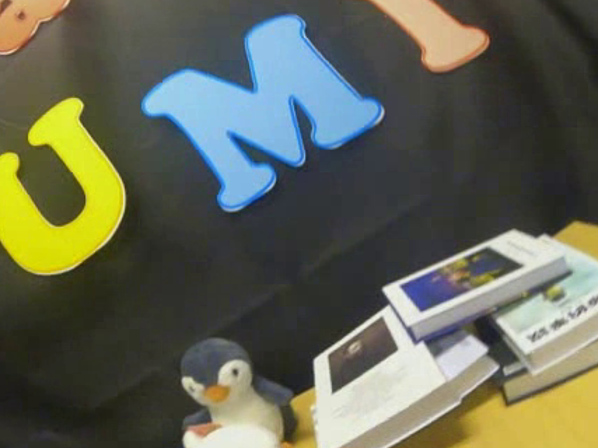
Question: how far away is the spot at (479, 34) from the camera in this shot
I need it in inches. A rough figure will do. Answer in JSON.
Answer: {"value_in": 32}

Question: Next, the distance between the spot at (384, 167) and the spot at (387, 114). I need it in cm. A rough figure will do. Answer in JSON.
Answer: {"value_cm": 12}

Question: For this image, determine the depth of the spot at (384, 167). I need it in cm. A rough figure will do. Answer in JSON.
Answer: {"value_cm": 83}

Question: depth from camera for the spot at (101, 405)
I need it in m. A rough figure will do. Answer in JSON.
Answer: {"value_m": 0.82}

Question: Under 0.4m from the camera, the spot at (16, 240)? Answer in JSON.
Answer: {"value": false}

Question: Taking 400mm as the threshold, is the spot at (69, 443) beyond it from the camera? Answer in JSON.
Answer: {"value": true}

